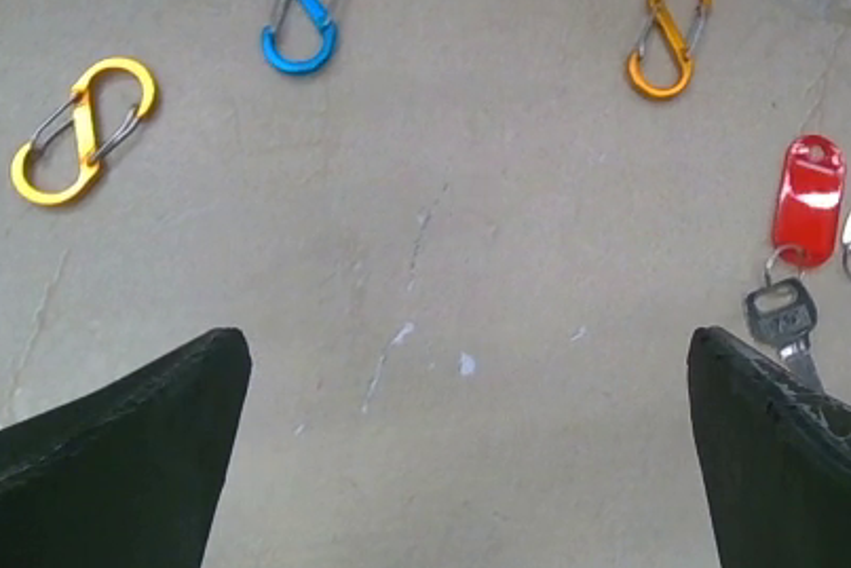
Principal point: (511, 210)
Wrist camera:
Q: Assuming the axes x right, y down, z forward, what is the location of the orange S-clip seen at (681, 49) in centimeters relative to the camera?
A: (5.9, -5.6, 28.6)
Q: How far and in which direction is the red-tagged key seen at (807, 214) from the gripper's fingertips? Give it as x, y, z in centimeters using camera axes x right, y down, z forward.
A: (11.0, -2.3, 13.3)
